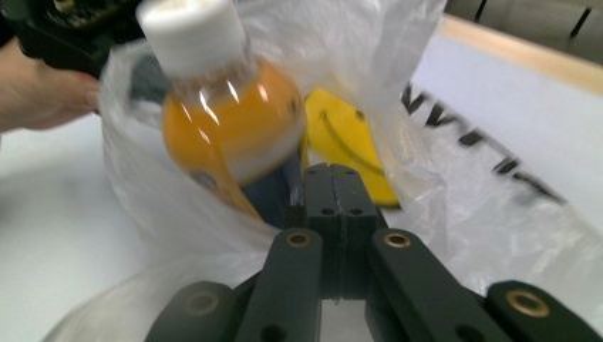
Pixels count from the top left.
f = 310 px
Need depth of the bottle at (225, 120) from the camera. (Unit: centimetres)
8.5
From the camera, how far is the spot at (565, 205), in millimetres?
202
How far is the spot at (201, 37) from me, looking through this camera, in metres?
0.073
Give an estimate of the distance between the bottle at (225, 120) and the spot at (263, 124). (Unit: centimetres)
2.4
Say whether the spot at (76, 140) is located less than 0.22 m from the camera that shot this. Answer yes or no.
no
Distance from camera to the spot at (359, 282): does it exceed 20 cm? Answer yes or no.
no
